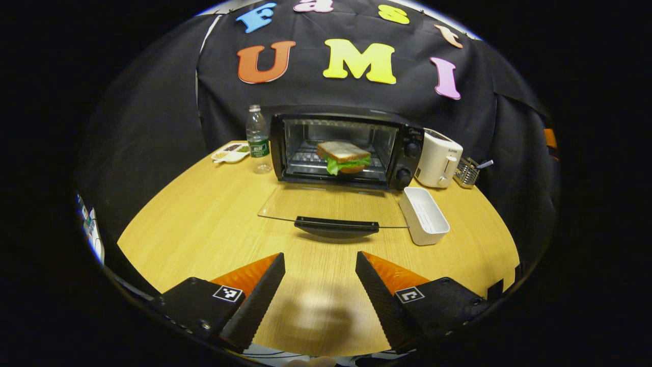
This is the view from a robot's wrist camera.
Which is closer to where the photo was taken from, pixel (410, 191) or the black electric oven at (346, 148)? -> pixel (410, 191)
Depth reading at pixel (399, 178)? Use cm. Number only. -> 34.4
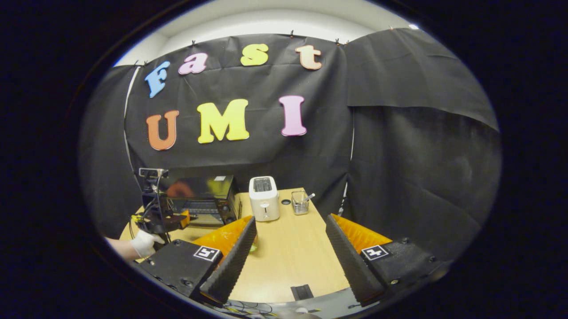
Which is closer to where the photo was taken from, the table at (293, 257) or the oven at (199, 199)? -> table
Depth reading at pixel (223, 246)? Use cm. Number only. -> 8.2
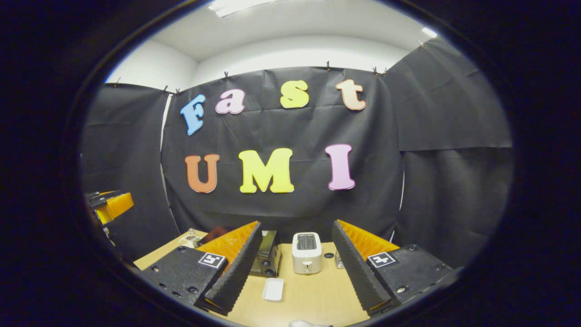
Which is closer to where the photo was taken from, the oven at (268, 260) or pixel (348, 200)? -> oven at (268, 260)
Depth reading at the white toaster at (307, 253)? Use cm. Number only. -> 48.0
